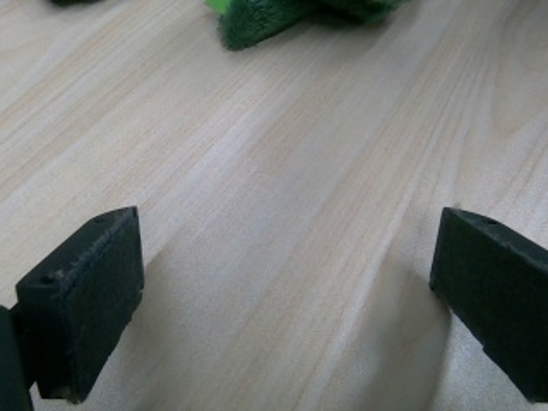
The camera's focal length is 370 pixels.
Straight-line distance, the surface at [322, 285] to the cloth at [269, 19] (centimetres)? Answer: 10.2
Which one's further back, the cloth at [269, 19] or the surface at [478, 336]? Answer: cloth at [269, 19]
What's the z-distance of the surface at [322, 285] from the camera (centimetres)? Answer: 10.4
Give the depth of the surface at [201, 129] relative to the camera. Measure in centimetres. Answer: 12.8
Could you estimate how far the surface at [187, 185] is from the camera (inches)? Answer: 4.6
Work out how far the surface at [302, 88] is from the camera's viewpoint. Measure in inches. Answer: 5.5
